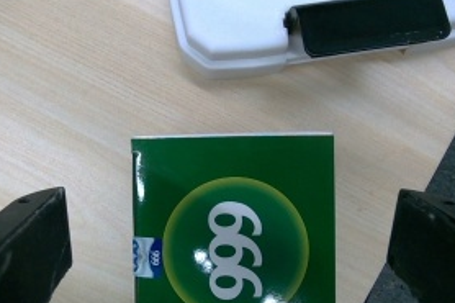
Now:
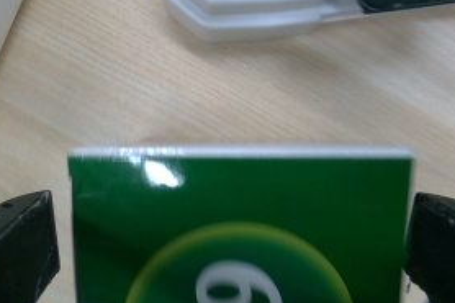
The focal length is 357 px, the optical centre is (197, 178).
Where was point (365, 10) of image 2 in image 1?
[310, 55]
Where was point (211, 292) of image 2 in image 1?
[218, 222]
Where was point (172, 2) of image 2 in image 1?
[185, 52]
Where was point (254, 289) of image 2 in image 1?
[244, 218]
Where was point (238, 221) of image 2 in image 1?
[233, 176]
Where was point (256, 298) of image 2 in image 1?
[245, 224]
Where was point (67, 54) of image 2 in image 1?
[109, 89]
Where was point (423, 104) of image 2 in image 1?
[365, 119]
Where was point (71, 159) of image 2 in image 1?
[134, 141]
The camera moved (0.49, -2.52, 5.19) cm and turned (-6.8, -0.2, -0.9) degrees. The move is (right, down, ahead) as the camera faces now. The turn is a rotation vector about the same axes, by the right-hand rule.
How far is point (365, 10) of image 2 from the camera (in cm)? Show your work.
In image 1: (310, 55)
Lens distortion: small
Corrected for the turn = (310, 55) rotated by (6.8, 0.2, 0.9) degrees = (319, 7)
Parallax in x = 319 − 365 = -46 px
Pixels from centre = 319 − 197 = 122 px
Depth = (focal length × move right − pixels from centre × move ahead) / parallax = (357 × 0.49 − 122 × 5.19) / (-46) = (174.93 − 633.18) / (-46) = -458.25 / (-46) = 10.0 cm
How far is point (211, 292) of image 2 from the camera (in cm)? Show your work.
In image 1: (218, 222)
Lens distortion: small
Corrected for the turn = (218, 222) rotated by (6.8, 0.2, 0.9) degrees = (219, 180)
Parallax in y = 180 − 292 = -112 px
Pixels from centre = 180 − 178 = 2 px
Depth = (focal length × move down − pixels from centre × move ahead) / parallax = (357 × (-2.52) − 2 × 5.19) / (-112) = (-899.64 − 10.38) / (-112) = -910.02 / (-112) = 8.1 cm
